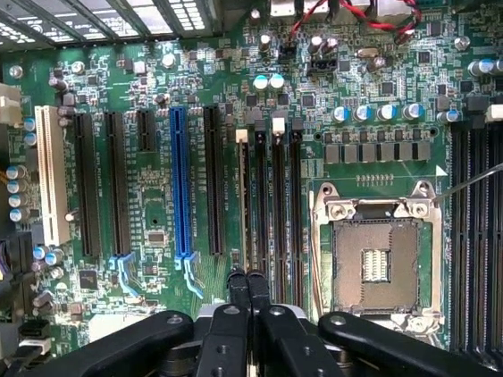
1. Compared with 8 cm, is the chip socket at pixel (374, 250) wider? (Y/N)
N.
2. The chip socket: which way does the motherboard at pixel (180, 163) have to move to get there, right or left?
Right.
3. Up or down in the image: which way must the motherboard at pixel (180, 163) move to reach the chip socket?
Down.
